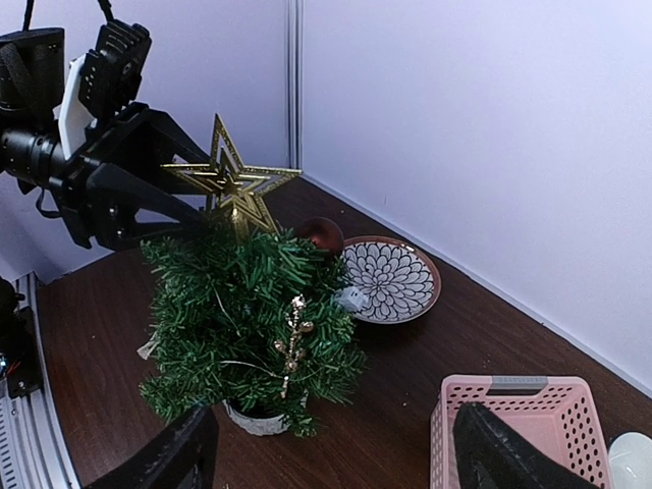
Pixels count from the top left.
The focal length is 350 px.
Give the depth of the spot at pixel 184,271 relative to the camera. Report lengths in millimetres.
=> 221 millimetres
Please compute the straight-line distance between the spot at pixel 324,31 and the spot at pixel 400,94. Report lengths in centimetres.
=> 25.3 centimetres
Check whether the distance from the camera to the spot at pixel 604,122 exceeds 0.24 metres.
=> Yes
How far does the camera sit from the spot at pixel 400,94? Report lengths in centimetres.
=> 61.6 centimetres
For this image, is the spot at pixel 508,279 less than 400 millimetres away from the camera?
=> No
